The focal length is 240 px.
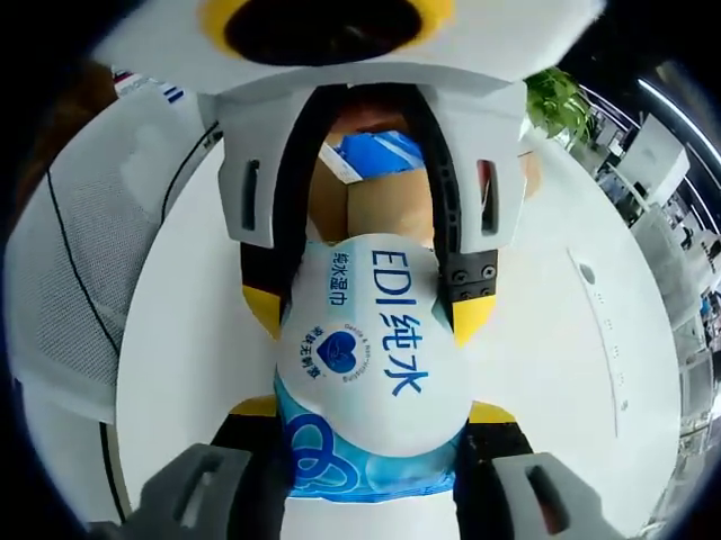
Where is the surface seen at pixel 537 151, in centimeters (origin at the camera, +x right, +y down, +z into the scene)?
(49.0, -41.2, 48.5)

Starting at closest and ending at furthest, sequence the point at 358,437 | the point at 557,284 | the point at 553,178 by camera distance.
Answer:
the point at 358,437 → the point at 557,284 → the point at 553,178

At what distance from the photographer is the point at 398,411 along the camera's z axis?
0.071 m

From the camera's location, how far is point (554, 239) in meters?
0.272

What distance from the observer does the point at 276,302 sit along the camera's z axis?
10.1cm

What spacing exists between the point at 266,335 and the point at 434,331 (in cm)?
12.8

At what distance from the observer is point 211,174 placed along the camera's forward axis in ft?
0.842

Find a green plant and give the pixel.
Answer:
(555, 99)

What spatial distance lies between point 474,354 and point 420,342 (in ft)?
0.376

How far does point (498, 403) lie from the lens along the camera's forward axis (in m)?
0.157

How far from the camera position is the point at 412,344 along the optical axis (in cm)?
8.6

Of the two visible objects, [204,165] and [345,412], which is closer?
[345,412]

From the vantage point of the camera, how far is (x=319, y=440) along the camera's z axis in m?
0.067

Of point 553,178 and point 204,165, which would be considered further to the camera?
point 553,178

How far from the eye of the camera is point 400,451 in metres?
0.065

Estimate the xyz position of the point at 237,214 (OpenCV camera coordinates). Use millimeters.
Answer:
(-51, -29, 77)

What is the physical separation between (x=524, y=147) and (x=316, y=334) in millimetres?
693

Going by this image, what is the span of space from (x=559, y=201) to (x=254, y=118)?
0.514m

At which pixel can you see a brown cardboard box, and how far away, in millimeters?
[388,208], 158 millimeters
